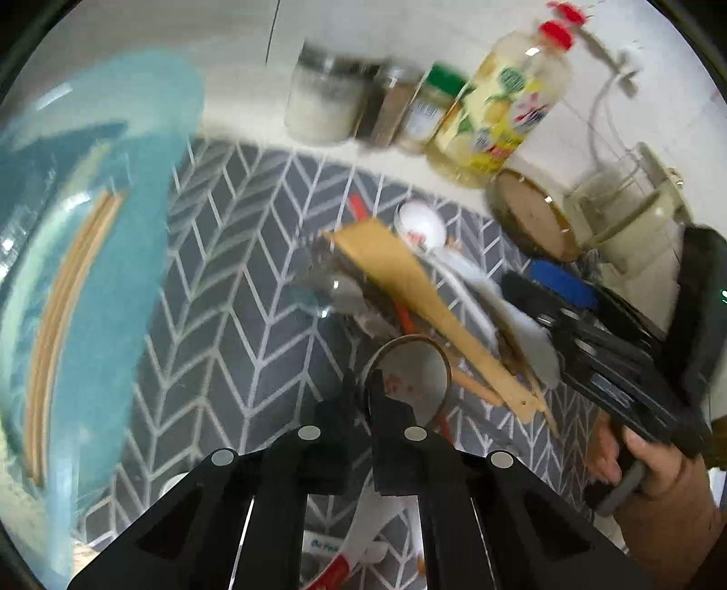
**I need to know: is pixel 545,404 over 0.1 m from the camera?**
Yes.

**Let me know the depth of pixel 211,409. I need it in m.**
Around 0.135 m.

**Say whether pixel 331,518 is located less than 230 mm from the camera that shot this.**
Yes.

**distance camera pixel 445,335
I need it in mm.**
Around 191 mm.

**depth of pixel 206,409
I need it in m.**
Estimated at 0.134 m.

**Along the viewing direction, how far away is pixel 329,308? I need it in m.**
0.182 m.

